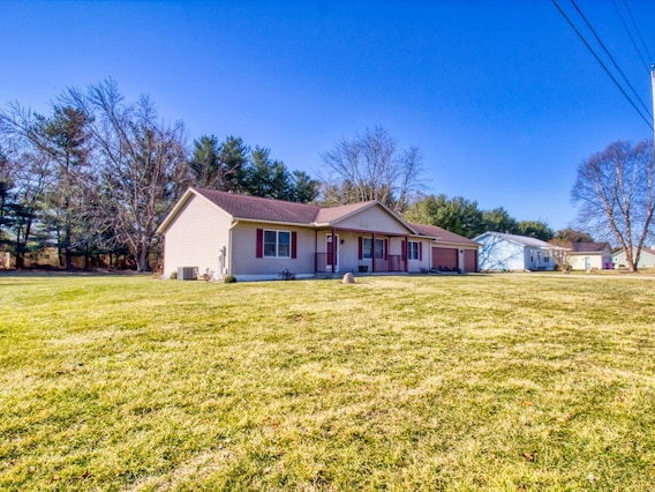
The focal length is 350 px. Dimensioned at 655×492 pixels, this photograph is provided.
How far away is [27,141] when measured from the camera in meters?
25.6

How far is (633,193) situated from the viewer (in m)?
29.5

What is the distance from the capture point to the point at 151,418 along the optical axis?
2466mm

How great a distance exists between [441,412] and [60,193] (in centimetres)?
3109

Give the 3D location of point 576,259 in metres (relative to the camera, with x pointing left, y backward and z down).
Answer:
(-32.19, -44.55, 1.72)

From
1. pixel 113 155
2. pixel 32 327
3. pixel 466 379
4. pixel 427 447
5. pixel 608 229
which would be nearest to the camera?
pixel 427 447

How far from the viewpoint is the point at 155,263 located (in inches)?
1162

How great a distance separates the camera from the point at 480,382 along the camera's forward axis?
3.11 m

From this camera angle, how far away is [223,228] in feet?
46.2

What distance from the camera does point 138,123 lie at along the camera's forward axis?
85.9 ft

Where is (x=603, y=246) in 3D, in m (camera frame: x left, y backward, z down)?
(-36.27, -45.13, 0.07)

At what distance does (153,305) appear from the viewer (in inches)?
278

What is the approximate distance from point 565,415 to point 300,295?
662cm

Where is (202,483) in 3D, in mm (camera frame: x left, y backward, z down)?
(643, -1789, 1219)

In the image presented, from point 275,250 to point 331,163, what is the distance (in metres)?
20.6

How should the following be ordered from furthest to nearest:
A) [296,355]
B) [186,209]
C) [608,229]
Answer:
1. [608,229]
2. [186,209]
3. [296,355]

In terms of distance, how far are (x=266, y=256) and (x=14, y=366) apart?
445 inches

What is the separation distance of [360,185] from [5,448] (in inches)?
1293

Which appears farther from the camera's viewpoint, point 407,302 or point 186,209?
point 186,209

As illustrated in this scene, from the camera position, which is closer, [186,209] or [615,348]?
[615,348]

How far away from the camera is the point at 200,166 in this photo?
97.4 ft

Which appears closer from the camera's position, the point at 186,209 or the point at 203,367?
the point at 203,367

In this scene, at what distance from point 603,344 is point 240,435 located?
4.60 m
